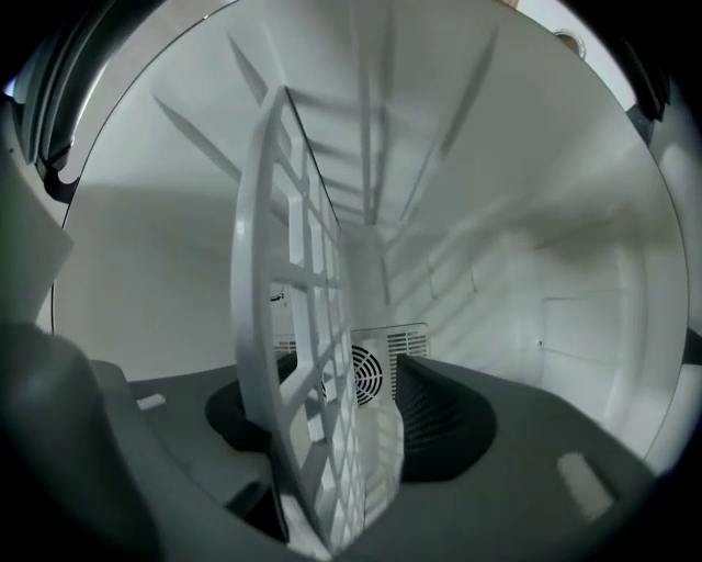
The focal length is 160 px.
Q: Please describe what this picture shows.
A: A wide-angle view looks into a pale, box-like interior with a white lattice panel held upright between dark gripper jaws and vents at the far end.
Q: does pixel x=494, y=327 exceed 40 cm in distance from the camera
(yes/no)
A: no
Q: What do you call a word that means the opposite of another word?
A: An antonym
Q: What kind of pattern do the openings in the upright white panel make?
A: The openings form a grid of roughly rectangular holes.
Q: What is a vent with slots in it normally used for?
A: It normally lets air flow through while keeping larger things out.
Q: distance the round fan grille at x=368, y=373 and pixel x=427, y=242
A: about 18.0 cm
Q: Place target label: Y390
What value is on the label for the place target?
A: The place target label reads Y390.
